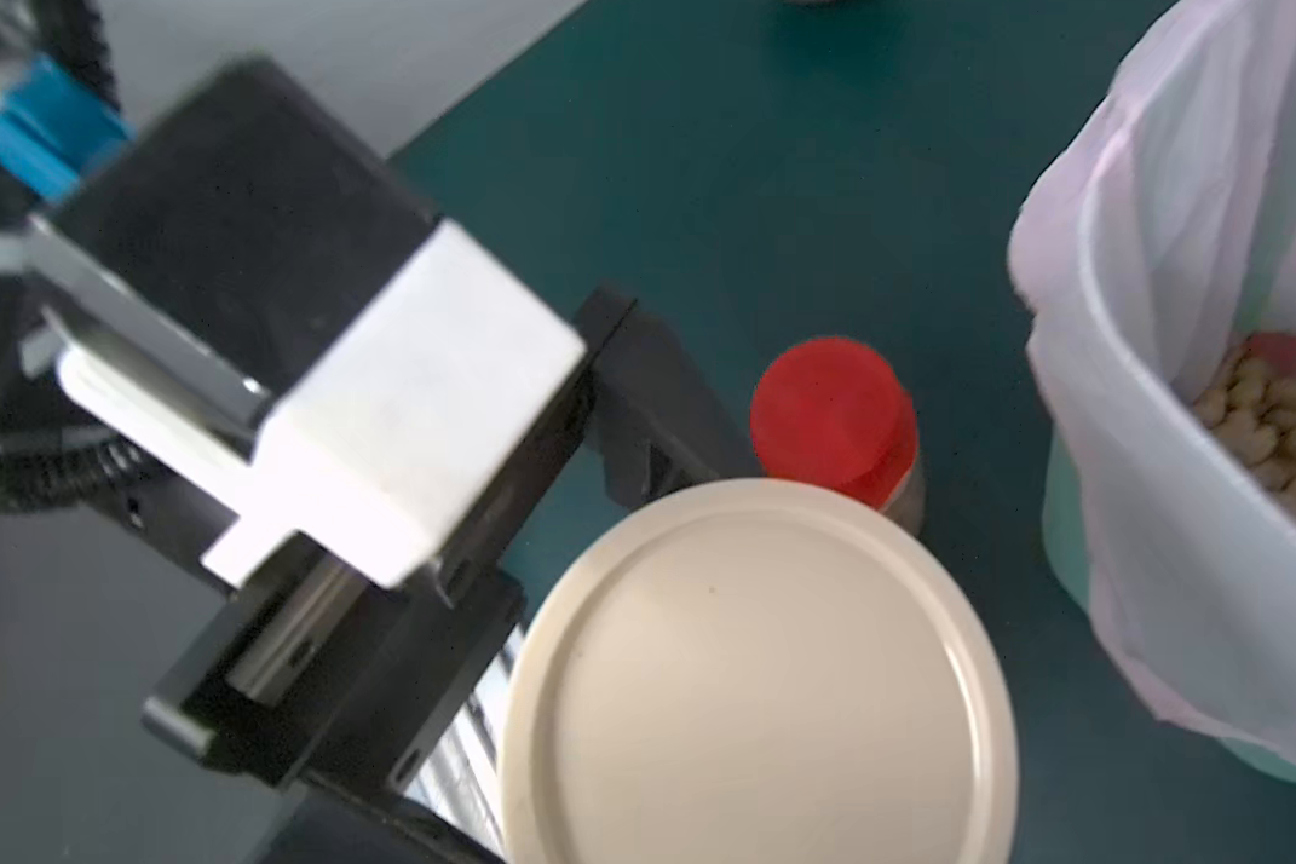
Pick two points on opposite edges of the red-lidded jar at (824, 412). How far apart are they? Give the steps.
Physical size ~ 7.5 cm
Opposite edges: (756, 385), (920, 451)
Apparent size = sqrt((920 - 756)**2 + (451 - 385)**2) = 177 px
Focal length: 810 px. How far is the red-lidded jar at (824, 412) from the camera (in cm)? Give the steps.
Distance = focal length * physical size / apparent size = 810 * 7.5 / 177 = 34.3 cm
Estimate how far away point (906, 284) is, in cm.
50.3
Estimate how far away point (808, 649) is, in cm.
12.1
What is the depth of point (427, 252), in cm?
8.4
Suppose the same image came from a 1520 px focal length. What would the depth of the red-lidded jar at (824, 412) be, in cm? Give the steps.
Distance = focal length * physical size / apparent size = 1520 * 7.5 / 177 = 64.4 cm
